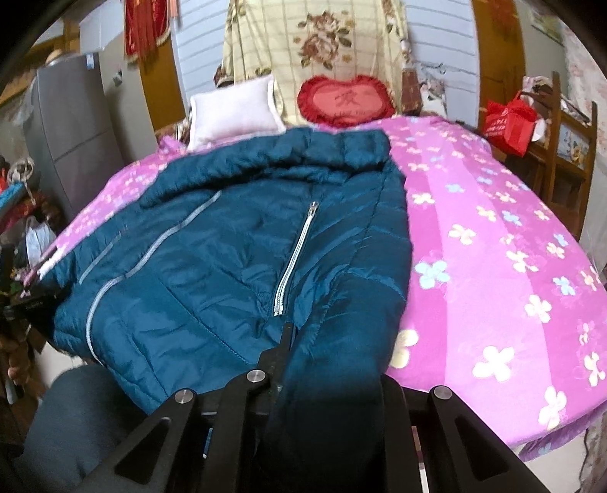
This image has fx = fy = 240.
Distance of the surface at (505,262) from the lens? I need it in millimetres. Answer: Approximately 197 millimetres.
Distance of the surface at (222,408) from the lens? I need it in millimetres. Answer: Approximately 58 millimetres.
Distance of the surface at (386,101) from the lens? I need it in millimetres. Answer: Approximately 926 millimetres.
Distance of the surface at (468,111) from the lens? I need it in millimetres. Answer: Approximately 898 millimetres.
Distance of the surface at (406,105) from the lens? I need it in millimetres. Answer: Approximately 865 millimetres.
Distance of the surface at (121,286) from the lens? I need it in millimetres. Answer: Approximately 183 millimetres.
